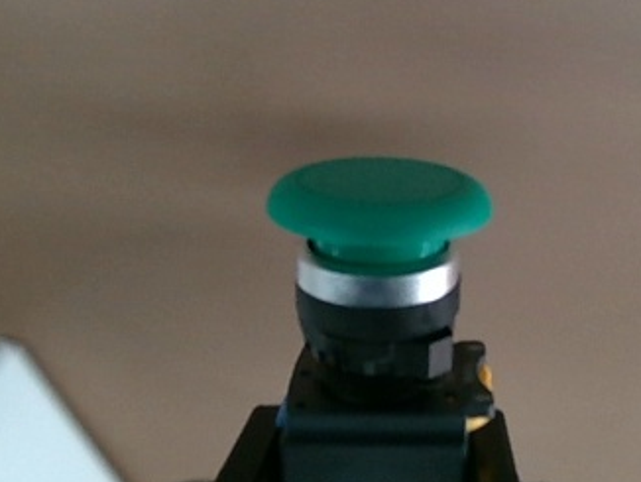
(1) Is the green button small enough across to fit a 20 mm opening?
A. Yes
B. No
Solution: B. No
